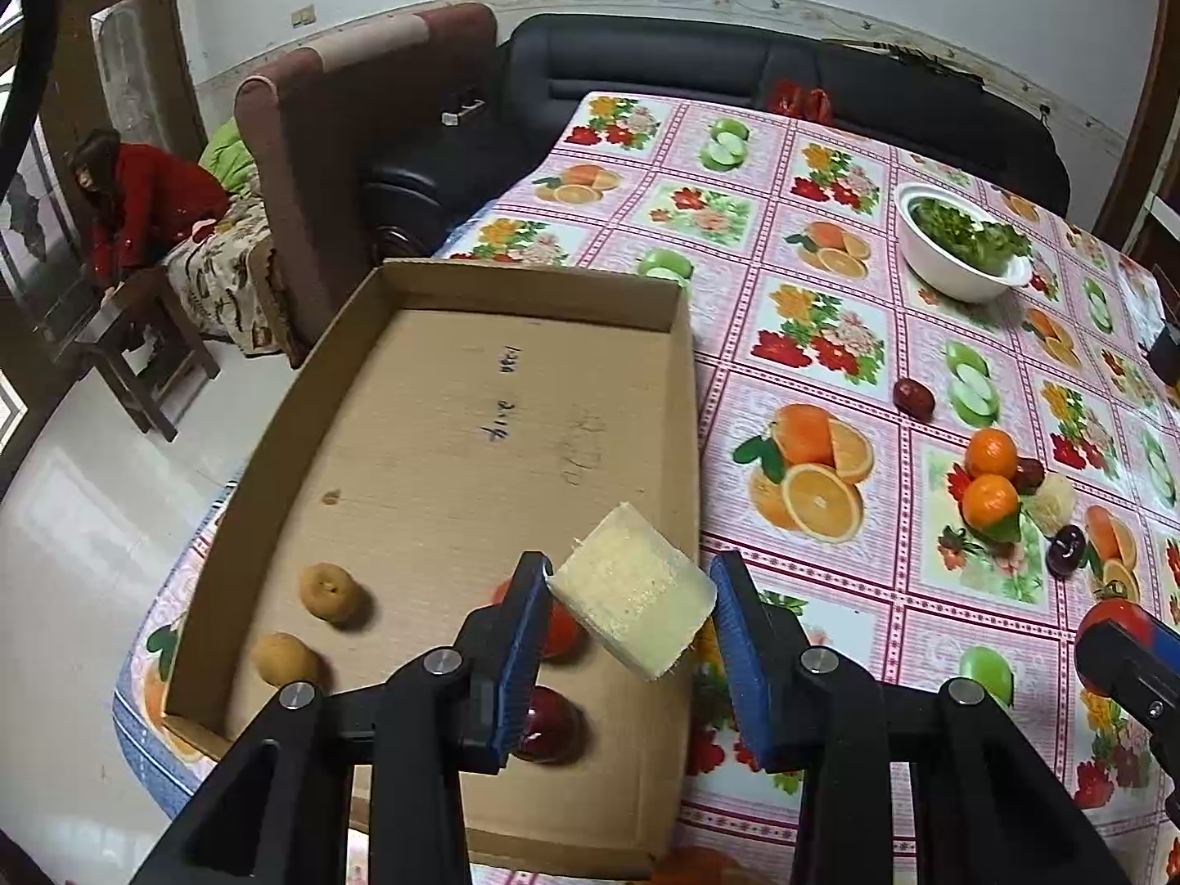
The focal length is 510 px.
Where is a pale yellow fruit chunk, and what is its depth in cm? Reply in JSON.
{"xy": [632, 599], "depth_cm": 10.5}
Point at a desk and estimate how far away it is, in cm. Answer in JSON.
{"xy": [827, 282], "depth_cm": 37.3}
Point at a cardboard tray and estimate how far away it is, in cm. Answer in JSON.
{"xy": [524, 282], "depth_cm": 30.7}
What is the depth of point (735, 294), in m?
0.360
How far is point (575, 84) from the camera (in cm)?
128.3
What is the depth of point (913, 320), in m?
0.353
